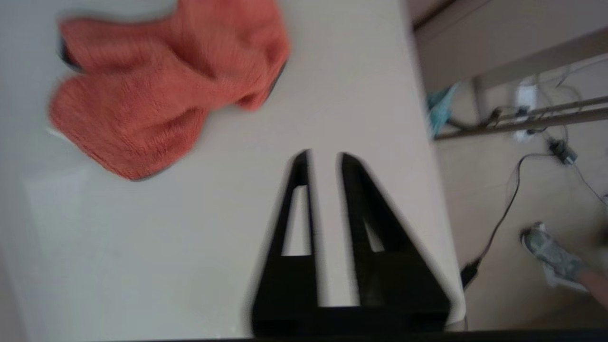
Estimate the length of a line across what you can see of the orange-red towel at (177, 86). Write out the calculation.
Actual size ≈ 16.7 cm
Edges: (49, 109), (280, 68)
Apparent size = √((280 − 49)² + (109 − 68)²) = 235 px
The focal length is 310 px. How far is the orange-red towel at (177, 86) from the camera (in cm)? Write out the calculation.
Depth = focal length × actual size / apparent size = 310 × 16.7 / 235 = 22.0 cm
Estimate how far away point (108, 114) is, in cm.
20.3
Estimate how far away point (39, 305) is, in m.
0.238
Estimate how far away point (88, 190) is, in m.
0.243
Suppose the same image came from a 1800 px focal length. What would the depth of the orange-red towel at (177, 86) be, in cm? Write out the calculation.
Depth = focal length × actual size / apparent size = 1800 × 16.7 / 235 = 127.9 cm
